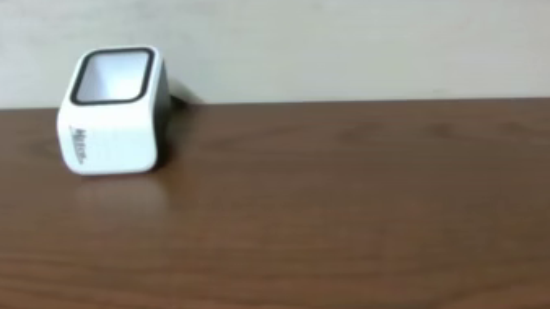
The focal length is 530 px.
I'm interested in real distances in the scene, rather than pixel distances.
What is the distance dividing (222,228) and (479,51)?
1.119ft

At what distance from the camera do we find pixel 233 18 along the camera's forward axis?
574 millimetres

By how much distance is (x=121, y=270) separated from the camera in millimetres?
377

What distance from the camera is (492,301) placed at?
31.8 centimetres

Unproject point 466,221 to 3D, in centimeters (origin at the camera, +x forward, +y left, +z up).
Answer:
(39.0, -14.4, -5.1)

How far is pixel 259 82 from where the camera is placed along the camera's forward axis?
1.987 feet

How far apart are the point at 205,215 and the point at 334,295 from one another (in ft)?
0.451

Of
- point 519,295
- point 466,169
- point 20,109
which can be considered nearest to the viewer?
point 519,295

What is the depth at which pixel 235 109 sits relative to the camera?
607 millimetres

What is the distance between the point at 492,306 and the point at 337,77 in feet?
1.100

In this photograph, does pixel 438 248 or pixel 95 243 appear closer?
pixel 438 248

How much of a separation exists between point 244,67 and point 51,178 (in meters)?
0.234

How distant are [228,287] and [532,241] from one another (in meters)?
0.217

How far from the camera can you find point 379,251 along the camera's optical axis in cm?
37.0

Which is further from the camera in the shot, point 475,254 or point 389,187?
point 389,187

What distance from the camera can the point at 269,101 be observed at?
0.615m

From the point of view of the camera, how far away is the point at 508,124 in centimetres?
52.5

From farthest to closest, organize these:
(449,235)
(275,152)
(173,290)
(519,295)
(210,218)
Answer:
(275,152) > (210,218) > (449,235) > (173,290) > (519,295)

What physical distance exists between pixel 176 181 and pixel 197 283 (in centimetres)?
14.1

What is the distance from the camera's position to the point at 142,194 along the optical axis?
464 millimetres

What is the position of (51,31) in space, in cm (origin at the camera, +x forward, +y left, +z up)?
(60.6, 24.9, 13.7)

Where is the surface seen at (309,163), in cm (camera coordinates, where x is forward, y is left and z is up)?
(48.6, -3.3, -0.9)

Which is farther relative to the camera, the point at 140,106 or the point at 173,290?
the point at 140,106
